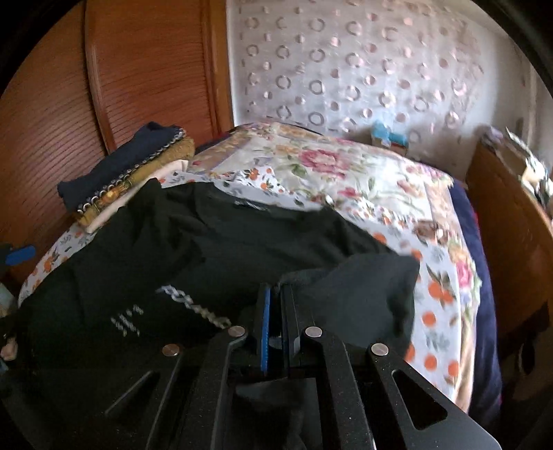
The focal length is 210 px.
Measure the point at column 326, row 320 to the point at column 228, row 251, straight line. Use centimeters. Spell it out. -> fourteen centimetres
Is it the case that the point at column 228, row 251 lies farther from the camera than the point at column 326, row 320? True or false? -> true
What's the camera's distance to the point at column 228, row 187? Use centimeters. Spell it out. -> thirty-five centimetres
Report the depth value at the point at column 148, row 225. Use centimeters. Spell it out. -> twenty-seven centimetres
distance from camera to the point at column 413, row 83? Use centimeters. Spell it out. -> one hundred ten centimetres
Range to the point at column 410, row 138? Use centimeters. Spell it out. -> one hundred forty-one centimetres
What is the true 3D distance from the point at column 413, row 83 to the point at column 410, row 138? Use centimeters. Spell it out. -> forty-nine centimetres
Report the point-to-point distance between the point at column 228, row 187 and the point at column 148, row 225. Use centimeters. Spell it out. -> fifteen centimetres
